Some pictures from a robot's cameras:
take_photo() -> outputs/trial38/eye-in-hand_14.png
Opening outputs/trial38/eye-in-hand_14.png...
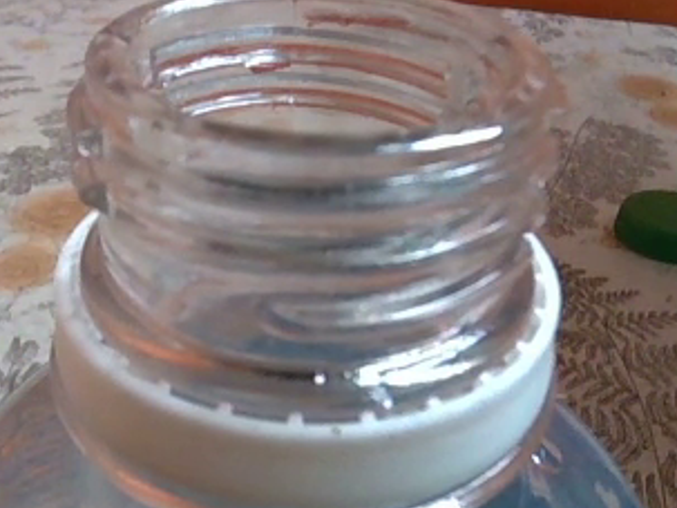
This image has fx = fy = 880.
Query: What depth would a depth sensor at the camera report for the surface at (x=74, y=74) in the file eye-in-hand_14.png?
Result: approximately 473 millimeters
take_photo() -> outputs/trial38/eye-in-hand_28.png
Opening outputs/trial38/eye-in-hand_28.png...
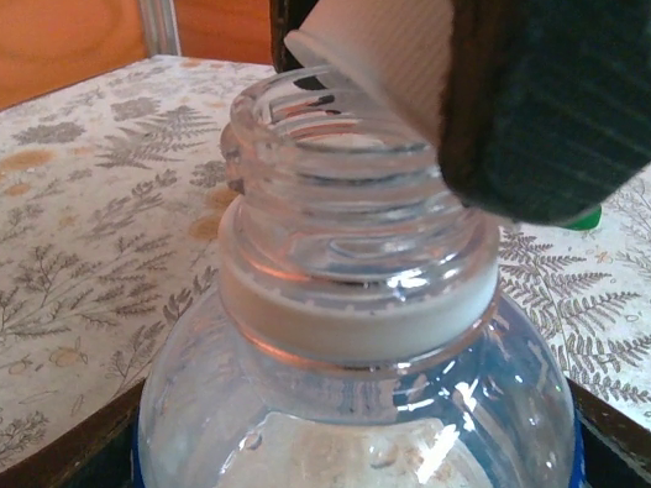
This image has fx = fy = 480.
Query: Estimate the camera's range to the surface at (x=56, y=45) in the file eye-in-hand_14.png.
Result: approximately 515 millimeters
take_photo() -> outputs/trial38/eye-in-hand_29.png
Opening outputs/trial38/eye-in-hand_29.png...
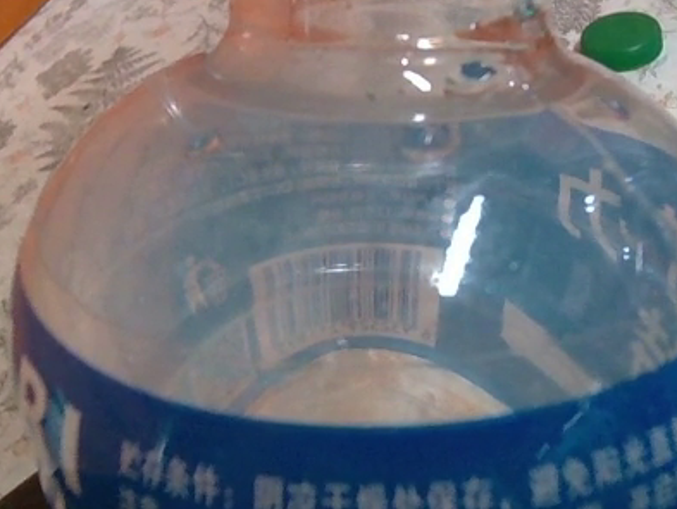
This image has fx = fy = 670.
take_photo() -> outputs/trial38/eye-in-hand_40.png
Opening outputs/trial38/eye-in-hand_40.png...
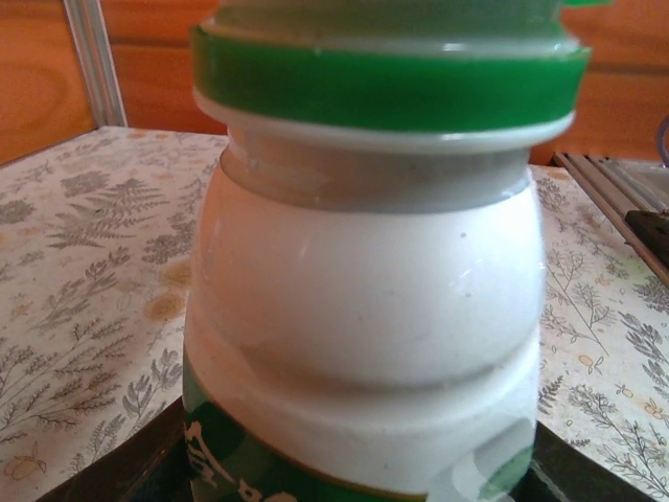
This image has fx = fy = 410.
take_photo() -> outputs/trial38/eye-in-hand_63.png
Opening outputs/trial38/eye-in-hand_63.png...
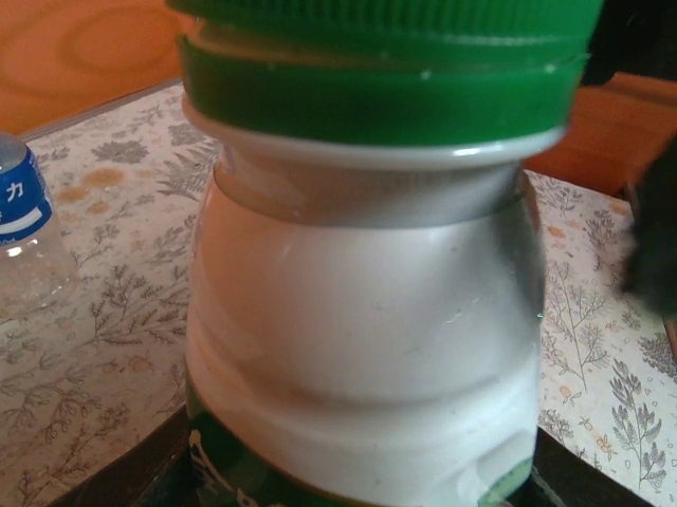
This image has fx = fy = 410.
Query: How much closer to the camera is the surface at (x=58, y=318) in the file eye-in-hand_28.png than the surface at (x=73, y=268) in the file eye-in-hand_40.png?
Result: 71 millimeters
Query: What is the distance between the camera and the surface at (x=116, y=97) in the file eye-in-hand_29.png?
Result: approximately 490 millimeters
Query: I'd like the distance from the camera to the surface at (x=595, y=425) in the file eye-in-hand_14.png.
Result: approximately 257 millimeters
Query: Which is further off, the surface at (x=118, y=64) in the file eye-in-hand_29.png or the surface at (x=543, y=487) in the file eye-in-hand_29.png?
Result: the surface at (x=118, y=64) in the file eye-in-hand_29.png
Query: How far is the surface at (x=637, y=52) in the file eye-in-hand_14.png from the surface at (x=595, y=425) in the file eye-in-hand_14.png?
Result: approximately 352 millimeters
